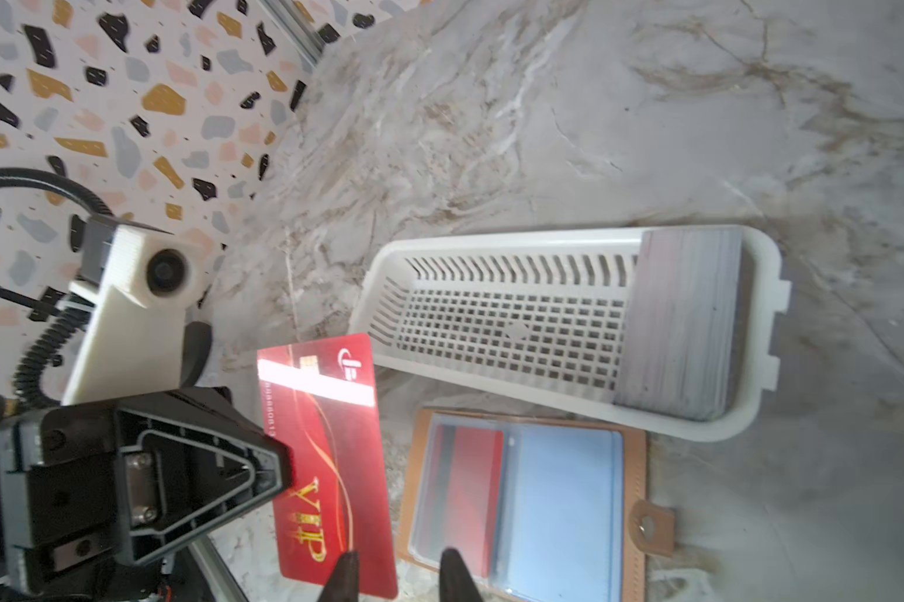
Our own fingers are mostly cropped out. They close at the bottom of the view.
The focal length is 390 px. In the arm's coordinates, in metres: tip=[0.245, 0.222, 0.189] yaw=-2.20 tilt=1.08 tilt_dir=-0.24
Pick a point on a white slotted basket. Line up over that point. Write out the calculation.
White slotted basket: at (452, 243)
Going straight down, the gripper lands at: (577, 575)
Gap right in the image ≈ -0.043 m
Gap up in the image ≈ 0.217 m
Image right, in the arm's axes = (cos(yaw), sin(yaw)) = (cos(-2.20), sin(-2.20)) = (-0.589, -0.808)
Image up, in the arm's axes = (-sin(yaw), cos(yaw)) = (0.808, -0.589)
Move = gap right × image right + gap up × image up = -0.043 × (-0.589, -0.808) + 0.217 × (0.808, -0.589) = (0.201, -0.093) m
Target = tip + move = (0.245, 0.222) + (0.201, -0.093) = (0.446, 0.129) m
Distance to move = √(0.201² + (-0.093)²) = 0.221 m
Lined up before the move (within 0.02 m)? 0.221 ≥ 0.02, so no
